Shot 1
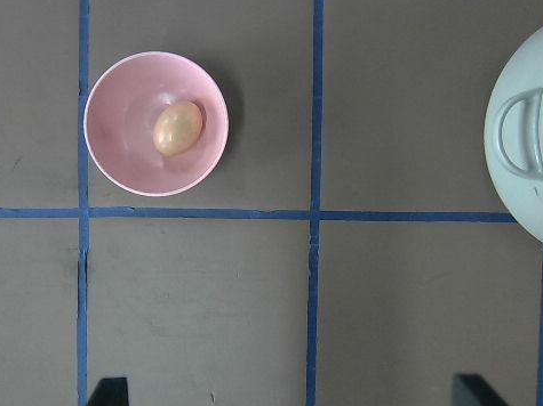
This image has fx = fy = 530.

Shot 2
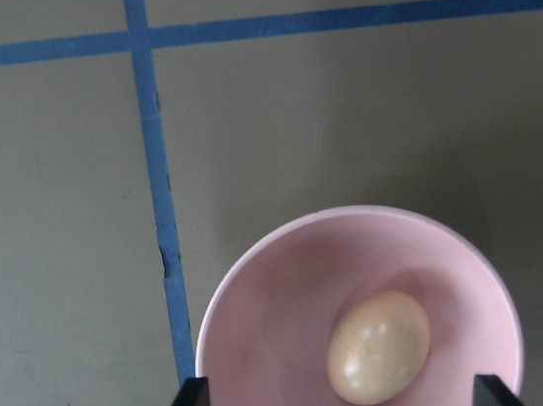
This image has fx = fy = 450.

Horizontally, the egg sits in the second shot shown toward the right.
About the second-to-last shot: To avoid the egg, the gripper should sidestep right.
